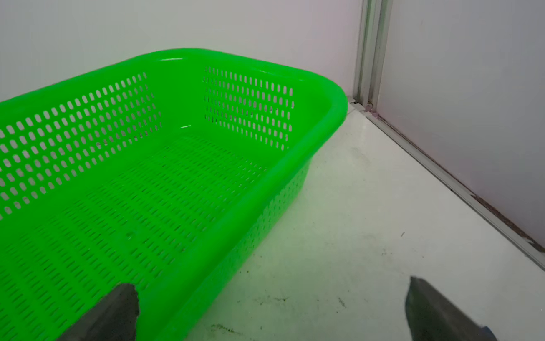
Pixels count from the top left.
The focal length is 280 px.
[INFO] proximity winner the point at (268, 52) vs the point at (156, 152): The point at (156, 152)
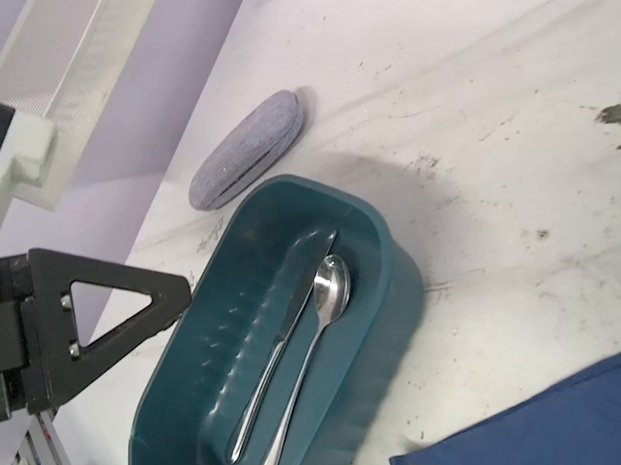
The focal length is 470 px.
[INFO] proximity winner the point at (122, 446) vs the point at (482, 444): The point at (482, 444)
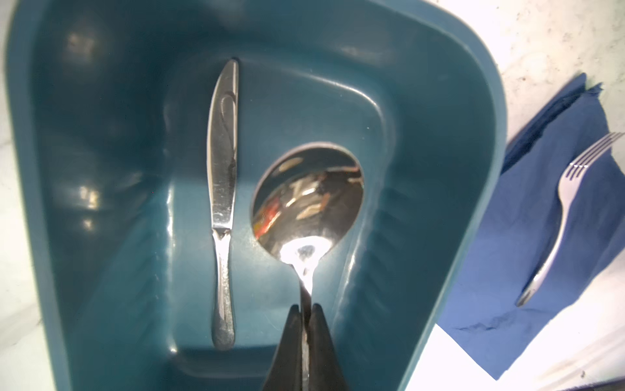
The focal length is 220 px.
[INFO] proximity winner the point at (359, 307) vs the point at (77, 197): The point at (77, 197)
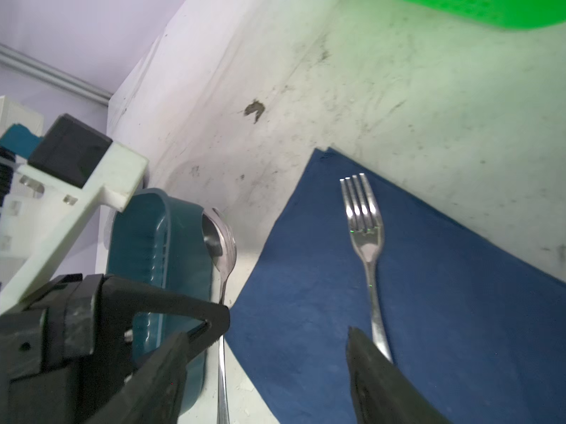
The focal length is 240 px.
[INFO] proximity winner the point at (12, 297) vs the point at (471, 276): The point at (12, 297)
